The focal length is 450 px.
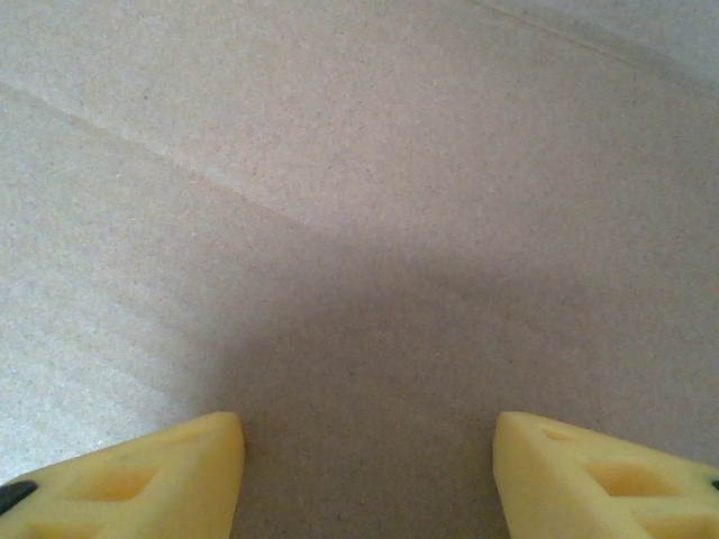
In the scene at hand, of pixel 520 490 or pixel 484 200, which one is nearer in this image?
pixel 520 490

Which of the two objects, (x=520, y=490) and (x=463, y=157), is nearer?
(x=520, y=490)

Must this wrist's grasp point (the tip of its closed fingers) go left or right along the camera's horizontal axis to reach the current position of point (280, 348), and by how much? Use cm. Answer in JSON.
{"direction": "left", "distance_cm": 2.0}

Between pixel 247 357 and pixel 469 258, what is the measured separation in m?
0.06

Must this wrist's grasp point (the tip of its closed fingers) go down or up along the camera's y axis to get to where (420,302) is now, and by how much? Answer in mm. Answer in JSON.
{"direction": "up", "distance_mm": 28}

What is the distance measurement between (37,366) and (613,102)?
5.89 inches

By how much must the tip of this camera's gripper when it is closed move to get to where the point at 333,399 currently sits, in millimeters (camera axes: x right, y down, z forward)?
(-8, -7, 5)

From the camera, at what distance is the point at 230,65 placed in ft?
0.36

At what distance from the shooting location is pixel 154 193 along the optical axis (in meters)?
0.11

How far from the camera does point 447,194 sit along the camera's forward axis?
0.10 m

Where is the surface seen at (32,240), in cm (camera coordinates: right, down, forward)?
(-7.9, -0.8, 10.6)

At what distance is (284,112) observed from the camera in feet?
0.36

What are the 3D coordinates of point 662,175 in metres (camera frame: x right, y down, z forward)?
(0.071, -0.023, 0.103)

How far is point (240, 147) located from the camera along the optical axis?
0.11m

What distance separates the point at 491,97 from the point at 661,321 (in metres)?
0.07

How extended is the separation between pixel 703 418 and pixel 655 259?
0.115 feet

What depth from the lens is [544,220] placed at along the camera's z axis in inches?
4.02

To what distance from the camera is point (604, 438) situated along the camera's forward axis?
76 millimetres

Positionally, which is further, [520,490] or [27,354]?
[27,354]

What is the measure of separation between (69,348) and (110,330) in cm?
1.1

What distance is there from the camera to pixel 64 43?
11.4cm

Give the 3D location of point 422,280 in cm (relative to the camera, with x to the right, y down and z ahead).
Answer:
(1.5, 0.1, 10.1)

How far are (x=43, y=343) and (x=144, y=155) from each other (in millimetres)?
50

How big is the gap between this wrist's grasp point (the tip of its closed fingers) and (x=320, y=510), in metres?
0.02

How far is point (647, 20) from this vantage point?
0.356ft
